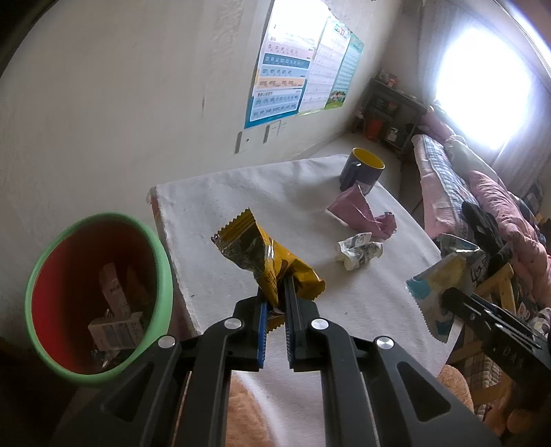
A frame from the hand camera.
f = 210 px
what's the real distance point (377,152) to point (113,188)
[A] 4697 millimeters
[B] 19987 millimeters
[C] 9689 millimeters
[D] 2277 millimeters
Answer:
[D]
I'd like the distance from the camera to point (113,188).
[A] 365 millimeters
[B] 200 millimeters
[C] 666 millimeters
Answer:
[A]
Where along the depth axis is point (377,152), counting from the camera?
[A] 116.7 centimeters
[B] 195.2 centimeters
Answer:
[B]
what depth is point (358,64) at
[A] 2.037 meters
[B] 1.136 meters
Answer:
[B]
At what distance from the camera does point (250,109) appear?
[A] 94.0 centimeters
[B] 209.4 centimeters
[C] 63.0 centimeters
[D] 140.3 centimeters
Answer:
[C]
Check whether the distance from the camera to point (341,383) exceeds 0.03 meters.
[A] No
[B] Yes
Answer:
[B]
